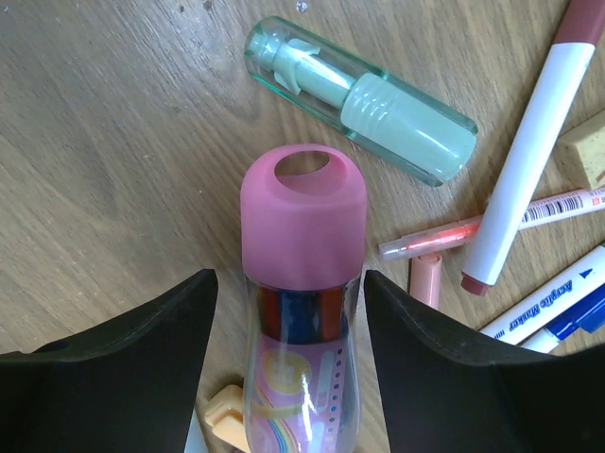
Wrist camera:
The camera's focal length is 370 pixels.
lateral gap from the gripper to the tan eraser located at x=580, y=148: Right 0.107 metres
gap fingertips the green highlighter located at x=391, y=118: 0.071 metres
the pen located at x=580, y=28 ahead of fingertips along the approach axis: 0.046 metres
the pen located at x=580, y=28 horizontal side vs hand: Right
sideways alignment to the pink highlighter located at x=303, y=221: Right 0.006 metres
